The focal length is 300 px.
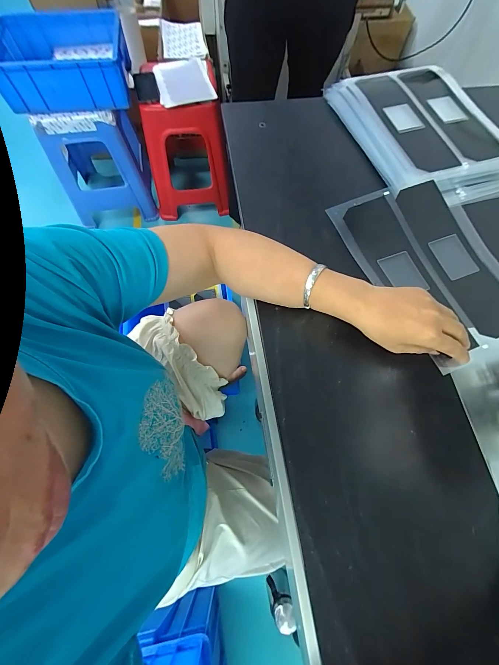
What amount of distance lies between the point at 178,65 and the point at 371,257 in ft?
3.615

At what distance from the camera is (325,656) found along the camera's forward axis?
278mm

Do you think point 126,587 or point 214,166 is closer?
point 126,587

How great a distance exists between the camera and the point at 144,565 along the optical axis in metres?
0.262

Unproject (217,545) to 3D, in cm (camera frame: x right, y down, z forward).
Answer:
(-5.5, 37.0, 51.2)

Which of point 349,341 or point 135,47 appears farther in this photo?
point 135,47

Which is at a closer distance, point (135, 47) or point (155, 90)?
point (155, 90)

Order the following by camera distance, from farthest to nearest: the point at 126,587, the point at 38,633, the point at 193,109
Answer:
the point at 193,109
the point at 126,587
the point at 38,633

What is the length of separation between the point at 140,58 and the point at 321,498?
1707 millimetres

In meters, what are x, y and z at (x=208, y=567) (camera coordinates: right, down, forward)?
(-0.070, 0.405, 0.508)

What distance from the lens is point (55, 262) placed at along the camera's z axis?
256 mm

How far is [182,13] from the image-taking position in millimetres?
1359

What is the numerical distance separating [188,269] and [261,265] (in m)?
0.093

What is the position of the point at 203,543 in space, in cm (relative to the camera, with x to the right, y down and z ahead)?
(-8.0, 36.4, 50.8)

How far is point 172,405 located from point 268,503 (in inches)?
13.01

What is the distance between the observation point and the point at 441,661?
27.4 cm

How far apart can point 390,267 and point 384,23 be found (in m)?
1.486

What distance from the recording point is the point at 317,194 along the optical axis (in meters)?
0.464

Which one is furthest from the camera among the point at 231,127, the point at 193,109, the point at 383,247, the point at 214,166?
the point at 214,166

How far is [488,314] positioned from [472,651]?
1.367ft

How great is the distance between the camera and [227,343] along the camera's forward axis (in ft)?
1.631

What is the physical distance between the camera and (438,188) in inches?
18.58

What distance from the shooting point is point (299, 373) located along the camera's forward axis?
1.245ft
